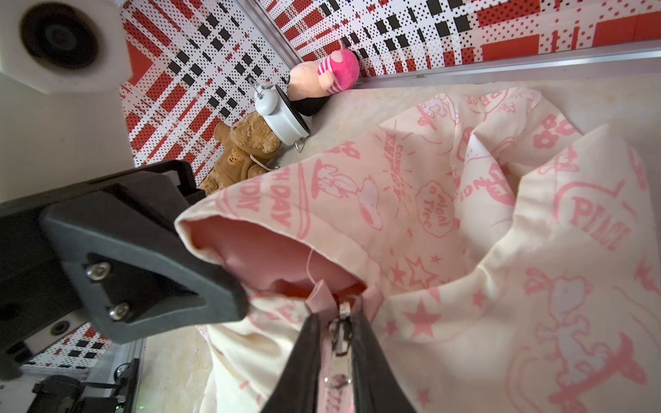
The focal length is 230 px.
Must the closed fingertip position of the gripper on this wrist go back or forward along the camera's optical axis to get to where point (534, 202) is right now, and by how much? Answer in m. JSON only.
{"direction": "forward", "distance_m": 0.037}

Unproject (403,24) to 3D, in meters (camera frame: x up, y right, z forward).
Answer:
(0.278, 0.118, 0.387)

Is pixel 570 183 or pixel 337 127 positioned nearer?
pixel 570 183

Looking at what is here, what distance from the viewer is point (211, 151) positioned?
65.6 centimetres

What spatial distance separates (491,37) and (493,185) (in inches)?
10.31

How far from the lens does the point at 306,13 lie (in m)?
0.504

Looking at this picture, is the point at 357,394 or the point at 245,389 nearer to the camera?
the point at 357,394

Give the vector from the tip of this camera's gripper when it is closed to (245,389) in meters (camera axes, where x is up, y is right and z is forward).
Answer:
(-0.026, -0.039, 0.006)

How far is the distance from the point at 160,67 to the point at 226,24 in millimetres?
189

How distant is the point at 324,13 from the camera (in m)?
0.475

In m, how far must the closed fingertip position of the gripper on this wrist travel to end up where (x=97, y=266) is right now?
0.101

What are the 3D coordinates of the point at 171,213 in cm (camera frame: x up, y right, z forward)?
(-0.4, -7.0, 10.0)

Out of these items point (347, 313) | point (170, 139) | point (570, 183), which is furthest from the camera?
point (170, 139)

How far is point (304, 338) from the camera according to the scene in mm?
80

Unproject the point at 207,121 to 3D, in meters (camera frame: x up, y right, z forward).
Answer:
(0.208, -0.340, 0.628)

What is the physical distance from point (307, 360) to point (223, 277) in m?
0.041

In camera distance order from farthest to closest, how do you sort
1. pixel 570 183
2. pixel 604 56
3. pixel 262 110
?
pixel 262 110, pixel 604 56, pixel 570 183

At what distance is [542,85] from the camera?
0.770 feet

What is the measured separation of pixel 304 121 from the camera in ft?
1.756

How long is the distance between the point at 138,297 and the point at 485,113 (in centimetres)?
30.0

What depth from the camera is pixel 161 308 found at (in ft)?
0.330

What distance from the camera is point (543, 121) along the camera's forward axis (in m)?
0.204

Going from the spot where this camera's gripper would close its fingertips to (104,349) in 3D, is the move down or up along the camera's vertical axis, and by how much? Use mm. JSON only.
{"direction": "down", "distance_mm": 337}

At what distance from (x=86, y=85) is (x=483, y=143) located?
265mm

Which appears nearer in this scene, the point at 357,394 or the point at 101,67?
the point at 357,394

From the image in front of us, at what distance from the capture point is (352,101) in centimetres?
48.0
